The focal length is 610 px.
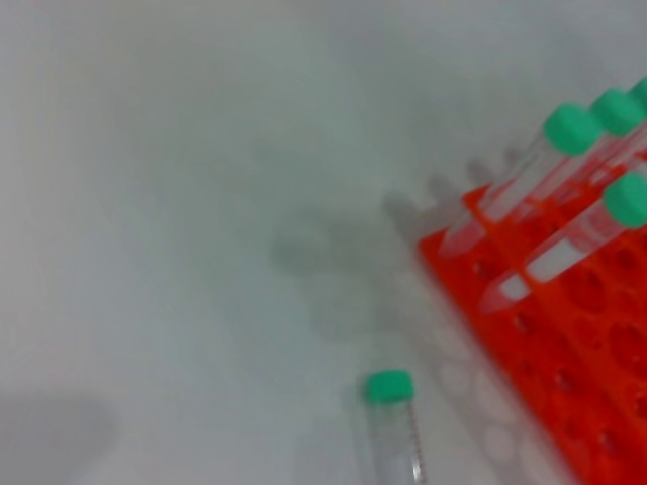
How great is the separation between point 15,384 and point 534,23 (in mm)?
482

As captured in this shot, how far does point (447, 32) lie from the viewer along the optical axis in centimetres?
46.9

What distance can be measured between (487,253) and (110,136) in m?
0.21

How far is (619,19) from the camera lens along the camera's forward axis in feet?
1.96

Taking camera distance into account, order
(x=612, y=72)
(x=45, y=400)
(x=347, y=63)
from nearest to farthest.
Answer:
(x=45, y=400)
(x=347, y=63)
(x=612, y=72)

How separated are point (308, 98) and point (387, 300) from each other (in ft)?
0.45

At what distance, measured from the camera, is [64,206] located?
0.904 ft

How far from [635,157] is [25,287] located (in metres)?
0.34

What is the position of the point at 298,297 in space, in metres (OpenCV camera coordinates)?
(-0.009, 0.025, 0.298)

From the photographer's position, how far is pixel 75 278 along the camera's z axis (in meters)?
0.26

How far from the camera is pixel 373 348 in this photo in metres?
0.30

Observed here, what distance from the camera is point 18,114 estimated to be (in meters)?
0.29

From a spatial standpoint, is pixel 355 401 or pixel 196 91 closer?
pixel 355 401

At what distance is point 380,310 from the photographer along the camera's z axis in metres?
0.31

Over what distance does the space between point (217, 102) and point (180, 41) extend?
0.149 ft

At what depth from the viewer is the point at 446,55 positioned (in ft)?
1.49

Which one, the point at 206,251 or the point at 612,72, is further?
the point at 612,72

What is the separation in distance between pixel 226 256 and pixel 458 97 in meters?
0.23

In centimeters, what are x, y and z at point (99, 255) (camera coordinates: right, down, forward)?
(-9.5, 0.4, 27.0)

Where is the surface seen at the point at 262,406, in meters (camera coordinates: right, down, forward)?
(-0.023, 0.069, 0.263)

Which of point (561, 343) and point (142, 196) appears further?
point (561, 343)

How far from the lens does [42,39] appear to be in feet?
1.04

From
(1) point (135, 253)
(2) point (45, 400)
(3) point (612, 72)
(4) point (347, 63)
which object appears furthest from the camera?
(3) point (612, 72)
